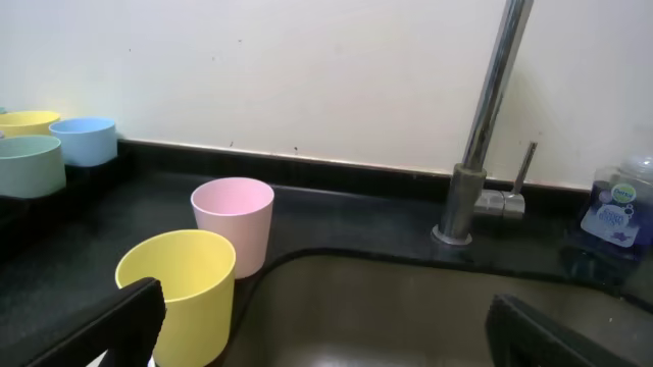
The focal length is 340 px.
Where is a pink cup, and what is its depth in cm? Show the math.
Location: (233, 224)
Edges: (200, 228), (269, 228)
Apparent size = 269 - 200 = 69 px
Physical size ≈ 6.2 cm
Depth = focal length * physical size / apparent size = 340 * 6.2 / 69 = 30.6 cm
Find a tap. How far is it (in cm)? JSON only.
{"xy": [480, 153], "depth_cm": 38.6}
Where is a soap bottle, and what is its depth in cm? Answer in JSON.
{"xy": [617, 218], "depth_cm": 42.4}
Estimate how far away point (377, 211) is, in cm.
47.4
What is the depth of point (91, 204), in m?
0.435
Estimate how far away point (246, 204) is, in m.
0.339
